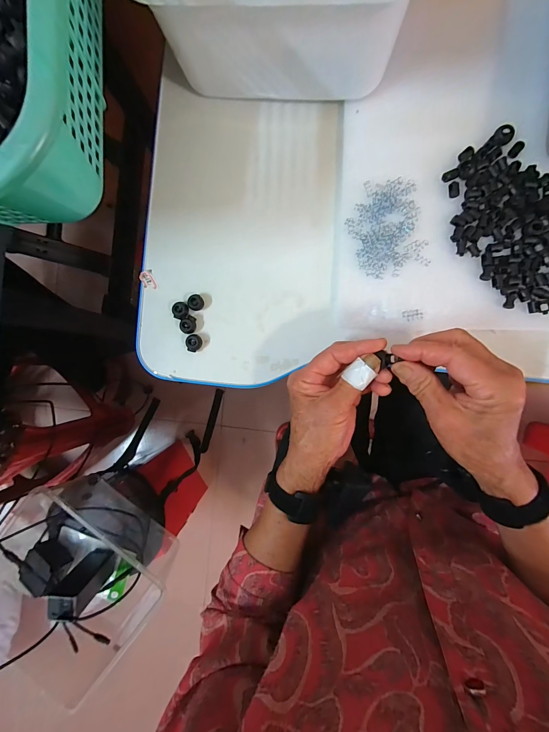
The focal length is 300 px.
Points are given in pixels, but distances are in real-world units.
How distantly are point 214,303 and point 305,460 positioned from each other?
0.20 meters

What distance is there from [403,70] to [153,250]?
0.32m

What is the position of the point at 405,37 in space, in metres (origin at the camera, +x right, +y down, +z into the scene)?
(0.134, -0.337, 0.311)

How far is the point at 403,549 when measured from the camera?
326 millimetres

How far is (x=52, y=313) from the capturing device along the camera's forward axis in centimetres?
75.1

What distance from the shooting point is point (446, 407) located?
23.6 centimetres

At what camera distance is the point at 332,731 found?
177 mm

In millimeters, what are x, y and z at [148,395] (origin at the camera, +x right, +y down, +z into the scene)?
(-417, 97, 1005)

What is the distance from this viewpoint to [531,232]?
1.009 ft

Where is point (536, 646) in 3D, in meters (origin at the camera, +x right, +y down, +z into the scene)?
(0.178, 0.190, 0.206)

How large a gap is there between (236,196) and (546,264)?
33.4cm

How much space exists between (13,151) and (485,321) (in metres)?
0.40

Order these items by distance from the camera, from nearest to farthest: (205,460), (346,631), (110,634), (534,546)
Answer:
(346,631)
(534,546)
(110,634)
(205,460)

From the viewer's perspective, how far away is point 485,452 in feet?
0.75

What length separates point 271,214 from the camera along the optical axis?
34.0 cm

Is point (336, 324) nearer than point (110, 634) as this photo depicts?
Yes

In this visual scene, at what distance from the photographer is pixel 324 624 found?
24.2cm

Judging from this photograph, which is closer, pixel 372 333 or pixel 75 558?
pixel 372 333

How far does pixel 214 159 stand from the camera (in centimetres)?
34.2

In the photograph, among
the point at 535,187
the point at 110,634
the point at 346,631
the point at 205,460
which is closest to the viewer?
the point at 346,631

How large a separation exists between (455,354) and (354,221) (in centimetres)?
17.7

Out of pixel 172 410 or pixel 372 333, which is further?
pixel 172 410

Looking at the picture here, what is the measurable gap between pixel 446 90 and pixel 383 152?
0.09 m
